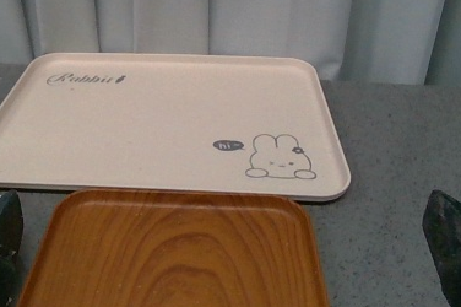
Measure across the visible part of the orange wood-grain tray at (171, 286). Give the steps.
True size ≈ 22.3 cm
Opposite edges: (25, 285), (324, 285)
Size in pixels = 324 − 25 = 299 px
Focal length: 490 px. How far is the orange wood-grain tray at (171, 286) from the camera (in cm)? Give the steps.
Distance from the camera = focal length × true size ÷ size in pixels = 490 × 22.3 ÷ 299 = 36.5 cm
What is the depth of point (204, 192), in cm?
44.2
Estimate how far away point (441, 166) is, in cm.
48.7
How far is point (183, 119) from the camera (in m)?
0.562
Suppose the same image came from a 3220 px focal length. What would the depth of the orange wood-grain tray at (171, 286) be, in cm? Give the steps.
Distance from the camera = focal length × true size ÷ size in pixels = 3220 × 22.3 ÷ 299 = 240.2 cm
